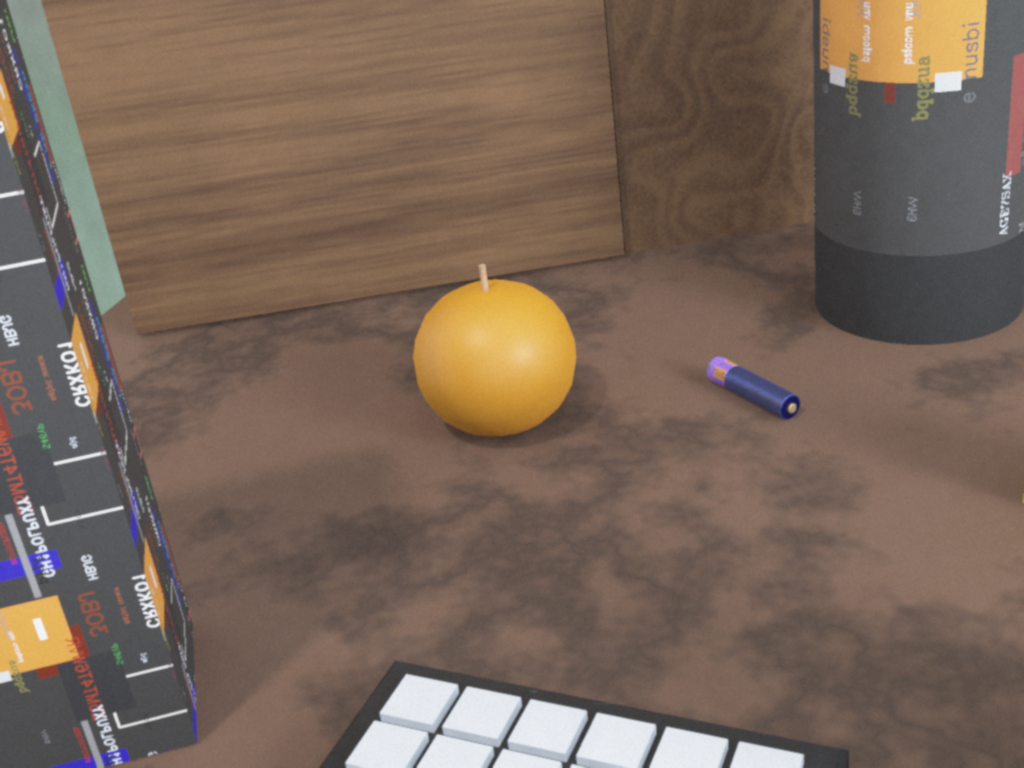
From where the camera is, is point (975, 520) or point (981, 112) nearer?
point (975, 520)

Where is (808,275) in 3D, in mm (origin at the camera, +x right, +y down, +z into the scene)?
(140, -51, 598)

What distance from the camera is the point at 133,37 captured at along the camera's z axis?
55.9 cm

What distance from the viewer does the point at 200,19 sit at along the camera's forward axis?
0.560 m

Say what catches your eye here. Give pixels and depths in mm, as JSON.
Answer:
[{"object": "battery", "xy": [754, 388], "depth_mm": 492}]

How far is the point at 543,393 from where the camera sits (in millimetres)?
474

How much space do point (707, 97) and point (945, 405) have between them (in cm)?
21.1

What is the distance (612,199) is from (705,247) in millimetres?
56

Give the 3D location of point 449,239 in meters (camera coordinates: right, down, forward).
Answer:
(-0.031, -0.071, 0.622)

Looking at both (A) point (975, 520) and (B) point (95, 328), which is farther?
(A) point (975, 520)

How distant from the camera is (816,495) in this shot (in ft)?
1.440

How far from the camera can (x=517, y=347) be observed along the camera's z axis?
46.6 centimetres

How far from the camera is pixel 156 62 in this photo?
56.5 centimetres

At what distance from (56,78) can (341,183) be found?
1.553 ft

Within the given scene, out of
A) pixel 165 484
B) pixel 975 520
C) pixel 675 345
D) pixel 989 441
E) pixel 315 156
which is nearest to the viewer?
pixel 975 520

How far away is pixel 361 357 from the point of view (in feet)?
1.894

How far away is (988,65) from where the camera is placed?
470 mm

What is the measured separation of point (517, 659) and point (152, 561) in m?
0.111
